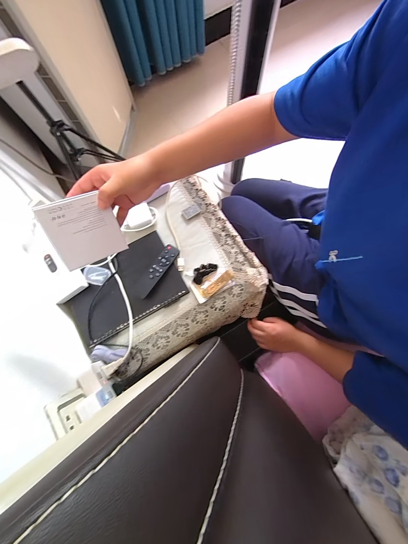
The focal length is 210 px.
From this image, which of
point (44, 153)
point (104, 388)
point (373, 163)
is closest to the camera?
point (373, 163)

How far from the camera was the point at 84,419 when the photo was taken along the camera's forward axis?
339 millimetres

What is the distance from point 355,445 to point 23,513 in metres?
0.413

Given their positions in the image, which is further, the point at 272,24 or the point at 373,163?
the point at 272,24

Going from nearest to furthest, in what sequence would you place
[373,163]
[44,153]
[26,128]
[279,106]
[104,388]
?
[373,163] → [279,106] → [104,388] → [26,128] → [44,153]

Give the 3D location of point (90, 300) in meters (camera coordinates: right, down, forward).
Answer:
(-0.266, 0.068, 0.489)

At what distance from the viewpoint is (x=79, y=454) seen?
0.498 ft

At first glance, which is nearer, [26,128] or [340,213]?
[340,213]

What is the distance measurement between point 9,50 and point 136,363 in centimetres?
49.9

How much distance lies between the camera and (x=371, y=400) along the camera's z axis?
29.8cm

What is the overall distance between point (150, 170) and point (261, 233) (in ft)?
1.001

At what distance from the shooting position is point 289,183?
57.7 centimetres

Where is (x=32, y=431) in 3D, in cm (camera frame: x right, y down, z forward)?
(-24.2, 22.6, 29.3)

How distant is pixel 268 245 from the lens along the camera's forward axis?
487 millimetres

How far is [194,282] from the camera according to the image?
1.615 ft

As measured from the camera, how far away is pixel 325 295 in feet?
1.323

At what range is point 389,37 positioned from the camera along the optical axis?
18.2 cm

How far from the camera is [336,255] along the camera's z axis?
0.329 meters

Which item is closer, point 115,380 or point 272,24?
point 115,380

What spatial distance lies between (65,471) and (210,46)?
1.928 metres

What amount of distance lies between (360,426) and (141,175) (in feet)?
1.742

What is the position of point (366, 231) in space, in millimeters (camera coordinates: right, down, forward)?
(203, -51, 260)

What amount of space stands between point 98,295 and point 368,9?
2.336 meters
